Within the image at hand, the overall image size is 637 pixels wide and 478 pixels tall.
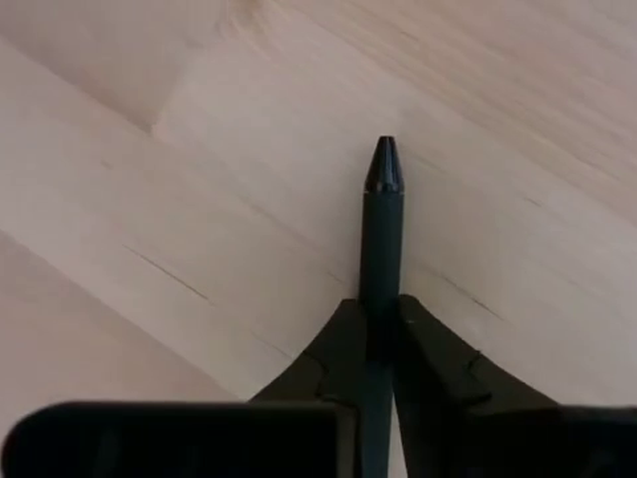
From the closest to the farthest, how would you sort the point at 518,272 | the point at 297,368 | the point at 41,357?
1. the point at 297,368
2. the point at 518,272
3. the point at 41,357

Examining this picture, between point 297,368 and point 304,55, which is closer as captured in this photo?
point 297,368

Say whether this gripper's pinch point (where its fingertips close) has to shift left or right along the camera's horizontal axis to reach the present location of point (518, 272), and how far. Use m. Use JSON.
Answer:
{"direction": "right", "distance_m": 0.031}

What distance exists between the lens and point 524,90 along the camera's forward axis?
0.094 m

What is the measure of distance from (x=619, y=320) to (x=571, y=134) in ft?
0.144

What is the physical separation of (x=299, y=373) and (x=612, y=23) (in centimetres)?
9.9

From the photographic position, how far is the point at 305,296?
10.6 centimetres

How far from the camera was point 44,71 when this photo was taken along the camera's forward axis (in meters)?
0.113

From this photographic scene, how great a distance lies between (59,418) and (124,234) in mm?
84

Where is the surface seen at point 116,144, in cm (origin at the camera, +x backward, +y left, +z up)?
(-11.1, 5.1, 2.4)

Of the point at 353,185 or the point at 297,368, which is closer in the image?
the point at 297,368

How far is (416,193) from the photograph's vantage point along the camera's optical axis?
10.0 centimetres

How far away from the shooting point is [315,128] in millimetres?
102

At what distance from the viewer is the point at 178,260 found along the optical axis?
0.110 m

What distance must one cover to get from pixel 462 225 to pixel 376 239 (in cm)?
2.1

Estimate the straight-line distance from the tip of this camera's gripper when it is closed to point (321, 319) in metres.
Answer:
0.015

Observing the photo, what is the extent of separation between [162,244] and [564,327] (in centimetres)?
10.0

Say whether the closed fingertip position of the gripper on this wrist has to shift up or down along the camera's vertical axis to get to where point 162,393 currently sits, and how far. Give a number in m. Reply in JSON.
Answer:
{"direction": "down", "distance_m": 0.021}

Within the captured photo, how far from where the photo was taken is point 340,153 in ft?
0.334

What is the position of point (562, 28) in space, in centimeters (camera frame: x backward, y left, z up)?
(-9.2, -5.4, 4.7)

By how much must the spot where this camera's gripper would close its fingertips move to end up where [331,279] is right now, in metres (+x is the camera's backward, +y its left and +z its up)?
(0.004, 0.012, 0.010)

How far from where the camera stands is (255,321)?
10.8 centimetres

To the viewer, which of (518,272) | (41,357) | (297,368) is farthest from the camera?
(41,357)

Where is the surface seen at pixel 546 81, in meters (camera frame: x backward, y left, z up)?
(-0.094, -0.051, 0.035)

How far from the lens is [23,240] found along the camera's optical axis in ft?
0.384
